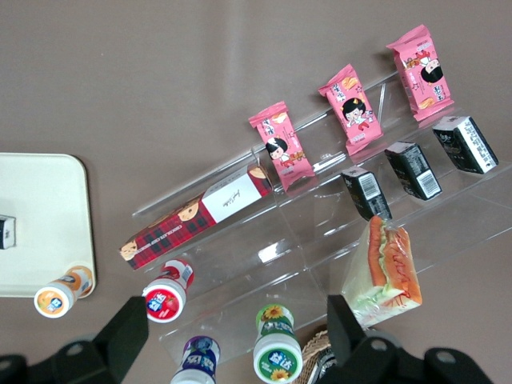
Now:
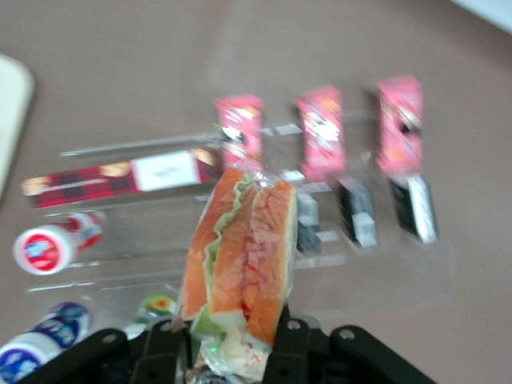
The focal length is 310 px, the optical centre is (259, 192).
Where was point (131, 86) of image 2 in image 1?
[167, 135]
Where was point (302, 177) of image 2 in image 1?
[345, 155]
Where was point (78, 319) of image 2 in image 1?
[210, 348]
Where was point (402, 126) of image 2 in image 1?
[426, 74]
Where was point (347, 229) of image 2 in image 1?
[411, 189]
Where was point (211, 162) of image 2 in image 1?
[264, 175]
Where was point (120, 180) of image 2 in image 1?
[196, 220]
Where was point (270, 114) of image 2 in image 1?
[296, 111]
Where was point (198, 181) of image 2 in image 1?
[259, 196]
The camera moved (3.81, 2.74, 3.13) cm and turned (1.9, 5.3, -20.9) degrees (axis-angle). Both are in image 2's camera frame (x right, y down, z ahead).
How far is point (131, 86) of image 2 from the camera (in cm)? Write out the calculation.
In image 1: (167, 135)
Lens distortion: small
Corrected for the turn = (167, 135) rotated by (-1.9, -5.3, 20.9) degrees = (162, 109)
Parallax in x = 162 - 131 = 31 px
Pixels from centre = 162 - 259 = -97 px
Depth = (focal length * move right - pixels from centre * move ahead) / parallax = (310 * 3.81 - (-97) * 3.13) / 31 = (1181.1 - (-303.61)) / 31 = 1484.71 / 31 = 47.9 cm
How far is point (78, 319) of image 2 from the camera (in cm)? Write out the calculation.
In image 1: (210, 348)
Lens distortion: small
Corrected for the turn = (210, 348) rotated by (-1.9, -5.3, 20.9) degrees = (122, 331)
Parallax in x = 122 - 78 = 44 px
Pixels from centre = 122 - 259 = -137 px
Depth = (focal length * move right - pixels from centre * move ahead) / parallax = (310 * 3.81 - (-137) * 3.13) / 44 = (1181.1 - (-428.81)) / 44 = 1609.91 / 44 = 36.6 cm
